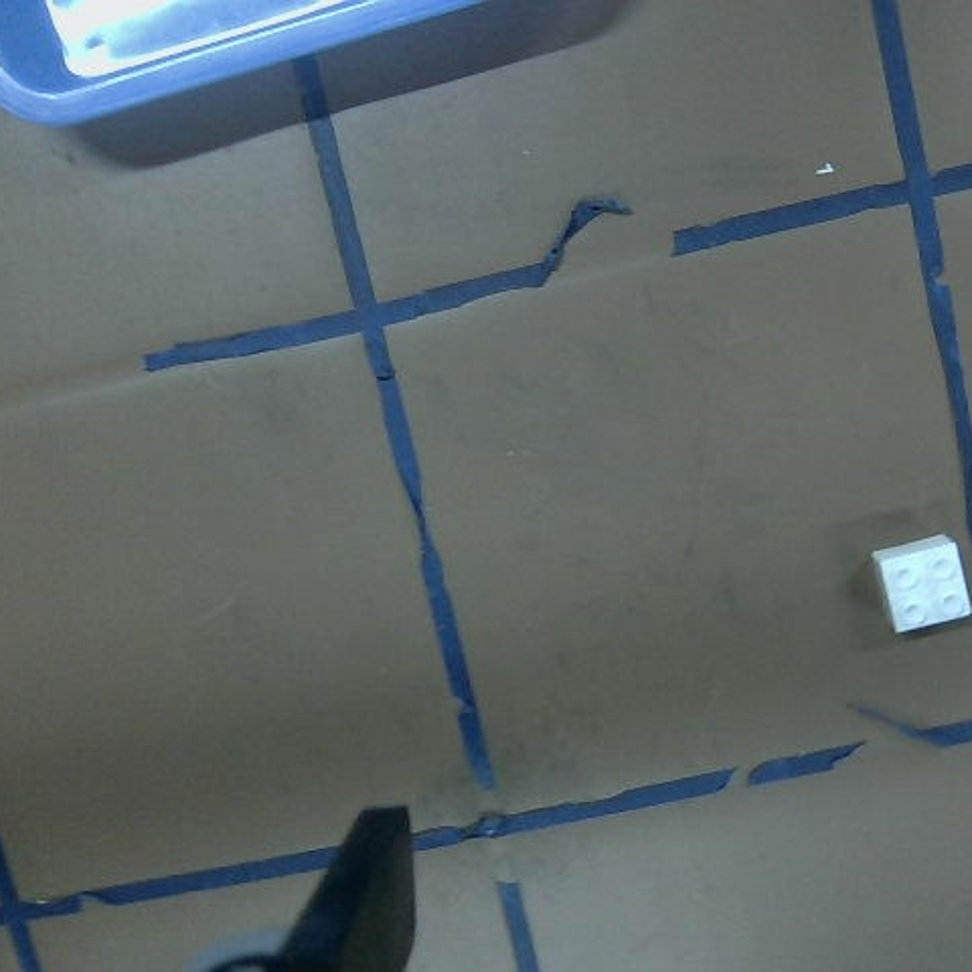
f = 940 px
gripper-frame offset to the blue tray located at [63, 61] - 243mm left, then 206mm up, then 248mm forward
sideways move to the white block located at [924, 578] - 110mm right
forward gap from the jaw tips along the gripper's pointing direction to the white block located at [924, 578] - 227mm
